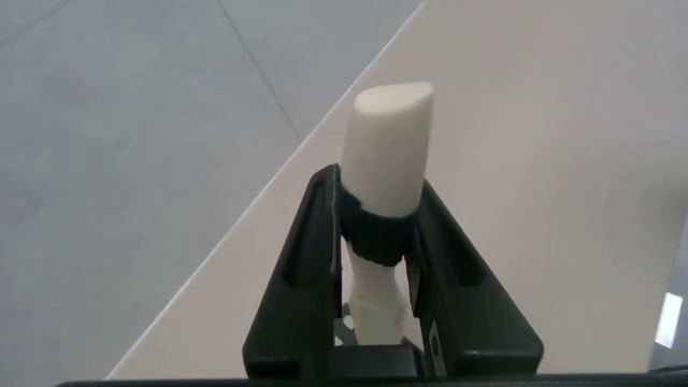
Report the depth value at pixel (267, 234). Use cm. That's 65.3 cm.
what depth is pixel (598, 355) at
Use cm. Roughly 38.1 cm.
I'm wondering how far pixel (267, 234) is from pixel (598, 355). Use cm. It comes to 51.5 cm.
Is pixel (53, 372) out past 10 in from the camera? Yes
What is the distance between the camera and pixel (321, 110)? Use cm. 76.7 cm or so.
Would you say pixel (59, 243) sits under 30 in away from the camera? Yes
